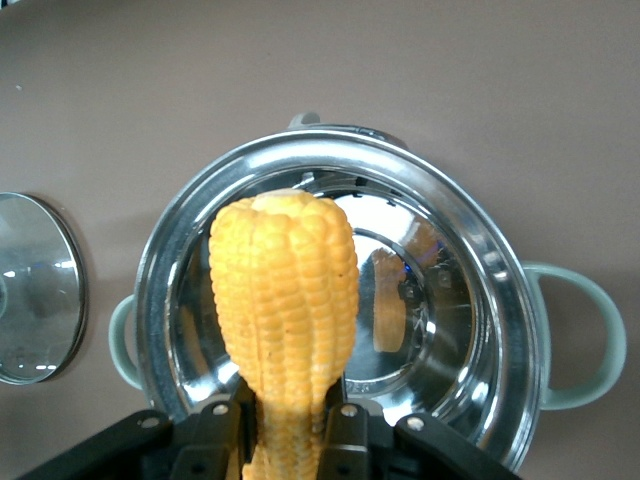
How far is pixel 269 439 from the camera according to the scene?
129 millimetres

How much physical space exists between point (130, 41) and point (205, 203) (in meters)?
0.298

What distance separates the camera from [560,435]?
0.291 meters

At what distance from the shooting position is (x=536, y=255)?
0.959ft

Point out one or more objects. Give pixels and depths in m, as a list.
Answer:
- cob (284, 299): 0.115 m
- steel bowl (480, 299): 0.196 m

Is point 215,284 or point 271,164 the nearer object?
point 215,284

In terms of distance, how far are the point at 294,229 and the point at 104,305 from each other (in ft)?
1.344

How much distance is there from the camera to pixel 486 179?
0.302m

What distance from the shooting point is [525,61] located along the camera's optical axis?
29.0cm

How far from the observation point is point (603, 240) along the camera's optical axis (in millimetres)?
278

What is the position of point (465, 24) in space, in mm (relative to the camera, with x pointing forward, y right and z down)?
(303, 113, -172)

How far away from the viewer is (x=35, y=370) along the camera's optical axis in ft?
1.521

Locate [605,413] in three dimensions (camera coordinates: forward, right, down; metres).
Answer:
(0.281, 0.207, 0.126)

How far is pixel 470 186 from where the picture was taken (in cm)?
30.6

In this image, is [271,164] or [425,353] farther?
[425,353]

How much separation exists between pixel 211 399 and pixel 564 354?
27.4 centimetres

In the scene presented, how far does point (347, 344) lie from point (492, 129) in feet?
0.797

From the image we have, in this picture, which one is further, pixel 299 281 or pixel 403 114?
pixel 403 114
